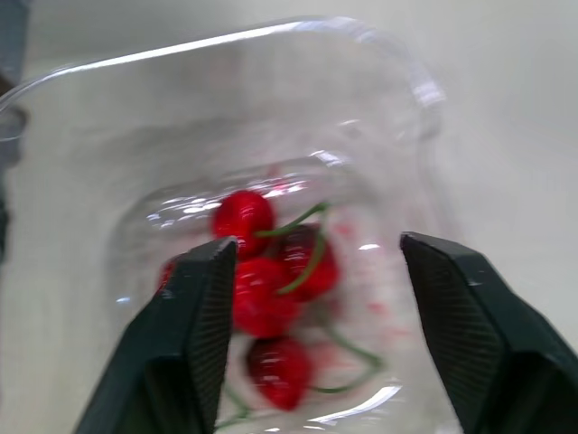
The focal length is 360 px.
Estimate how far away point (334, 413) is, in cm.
14.2
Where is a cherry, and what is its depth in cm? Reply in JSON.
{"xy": [280, 365], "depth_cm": 14.1}
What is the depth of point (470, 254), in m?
0.075
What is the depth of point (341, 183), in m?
0.169
